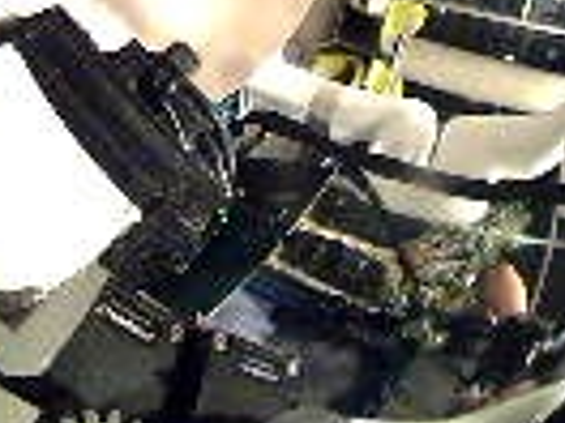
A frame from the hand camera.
Estimate depth: the spot at pixel (464, 10). [m] Answer in JSON.
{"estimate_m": 3.37}
how much farther is the spot at pixel (297, 49) compared to the spot at pixel (387, 108)
[m] Answer in JSON.
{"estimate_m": 1.86}
Please tell me the depth of the spot at pixel (455, 2) as seen from the camera. [m] Answer in JSON.
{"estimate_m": 3.35}
What distance is the spot at pixel (233, 10) from the camera at? [m] Answer in JSON.
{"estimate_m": 0.32}
Say which is more distant from the camera: the spot at pixel (485, 61) or the spot at pixel (190, 2). Answer in JSON.
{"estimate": "spot at pixel (485, 61)"}
Based on this photo, what's the distance between the spot at pixel (233, 10) and the spot at pixel (464, 10)? [m] Answer in JSON.
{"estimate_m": 4.23}
